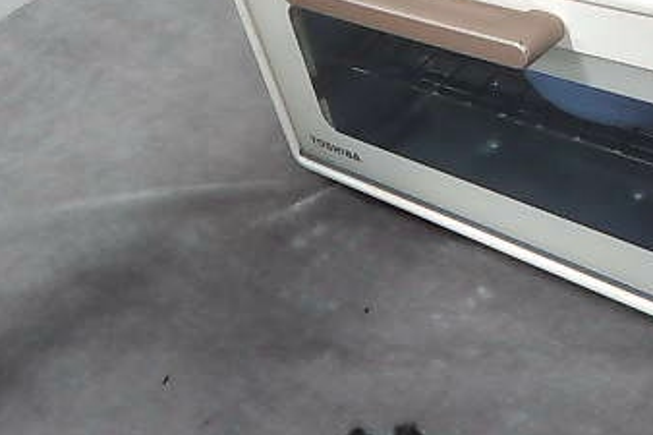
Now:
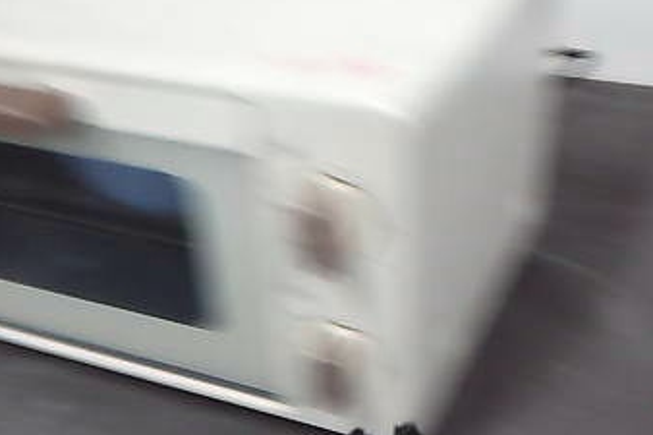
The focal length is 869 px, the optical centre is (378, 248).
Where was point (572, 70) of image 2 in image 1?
out of view
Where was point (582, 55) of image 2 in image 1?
out of view
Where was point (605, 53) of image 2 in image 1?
out of view
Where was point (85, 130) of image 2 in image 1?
[575, 58]
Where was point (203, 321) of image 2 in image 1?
out of view
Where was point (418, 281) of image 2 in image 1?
out of view
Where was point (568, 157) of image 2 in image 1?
out of view
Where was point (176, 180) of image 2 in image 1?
out of view
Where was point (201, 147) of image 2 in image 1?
out of view
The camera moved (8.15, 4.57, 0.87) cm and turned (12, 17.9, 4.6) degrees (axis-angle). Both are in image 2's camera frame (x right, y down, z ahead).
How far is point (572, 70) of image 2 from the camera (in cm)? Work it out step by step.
In image 1: out of view, so can't triangulate
Depth by eye ≈ 75.5 cm
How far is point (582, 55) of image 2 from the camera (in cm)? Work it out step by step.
In image 1: out of view, so can't triangulate
Depth by eye ≈ 73.1 cm
